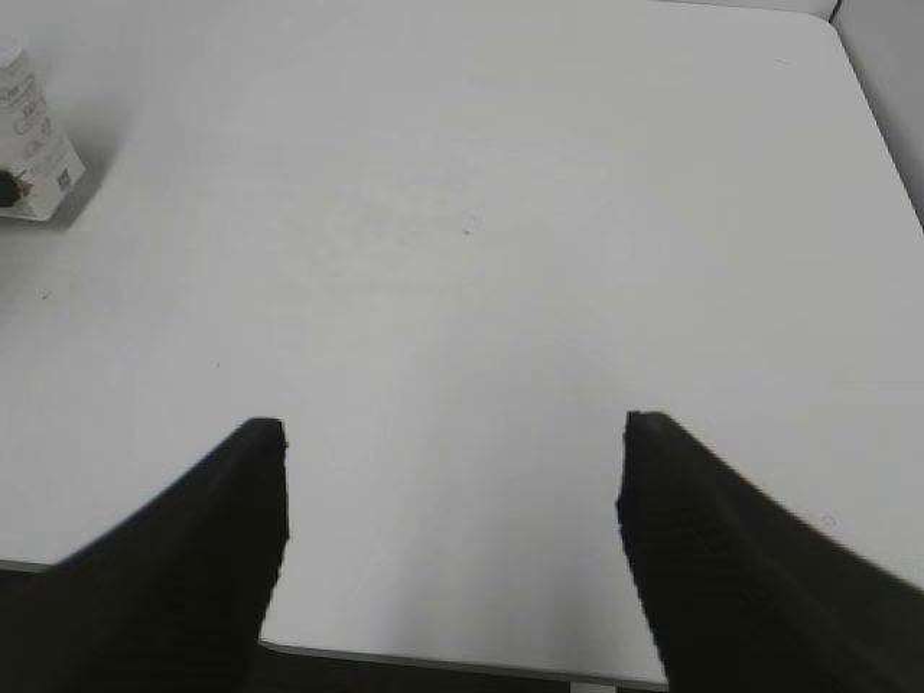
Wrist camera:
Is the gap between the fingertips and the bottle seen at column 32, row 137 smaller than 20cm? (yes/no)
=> no
